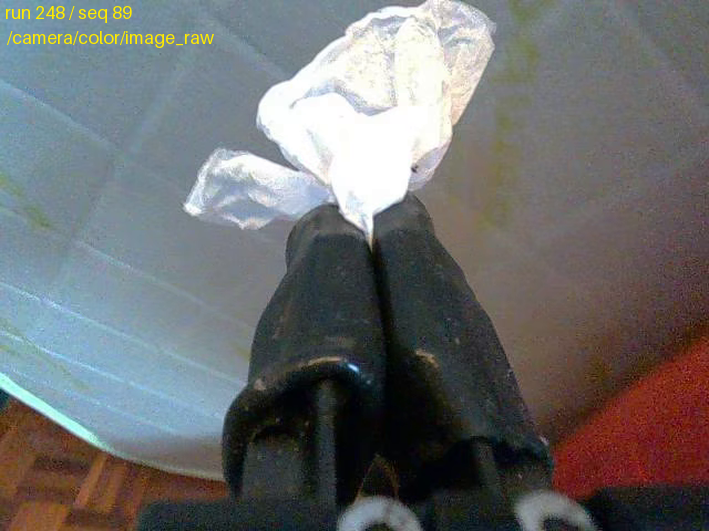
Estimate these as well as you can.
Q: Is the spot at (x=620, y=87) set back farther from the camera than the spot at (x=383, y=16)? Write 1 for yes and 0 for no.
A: 1
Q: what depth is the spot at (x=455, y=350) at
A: 57 mm.
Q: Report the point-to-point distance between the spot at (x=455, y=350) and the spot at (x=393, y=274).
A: 14 mm.
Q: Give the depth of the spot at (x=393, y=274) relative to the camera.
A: 65 mm.
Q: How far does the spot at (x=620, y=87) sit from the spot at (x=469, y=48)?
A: 134 mm.
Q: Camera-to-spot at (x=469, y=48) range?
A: 103 mm.
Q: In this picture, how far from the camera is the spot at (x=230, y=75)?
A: 208 mm.
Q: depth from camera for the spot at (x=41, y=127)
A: 241 mm.
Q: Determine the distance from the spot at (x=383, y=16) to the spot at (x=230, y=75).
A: 134 mm.
